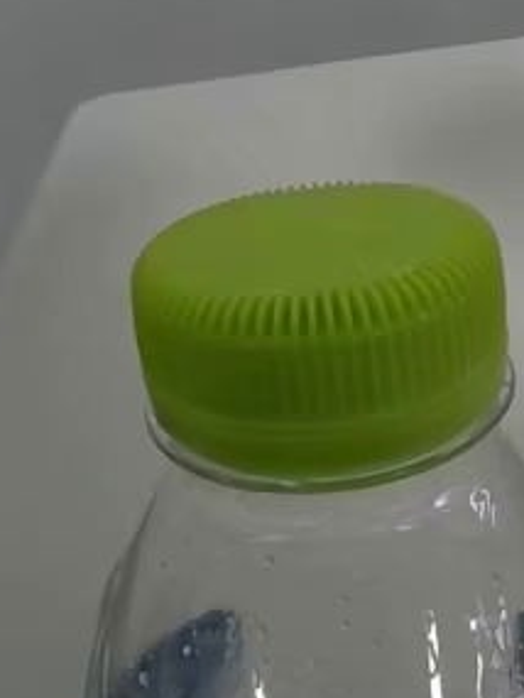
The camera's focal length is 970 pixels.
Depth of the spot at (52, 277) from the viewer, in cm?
About 54.7 centimeters from the camera.
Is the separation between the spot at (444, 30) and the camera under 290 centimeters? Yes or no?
Yes
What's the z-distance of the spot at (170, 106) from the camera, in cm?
Around 78.4 centimeters.
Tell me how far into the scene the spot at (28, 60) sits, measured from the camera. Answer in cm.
Close to 162.6 centimeters.
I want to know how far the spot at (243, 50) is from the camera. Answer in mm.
1636 millimeters or so.
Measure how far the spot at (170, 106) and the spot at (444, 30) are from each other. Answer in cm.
99.9 centimeters or so.
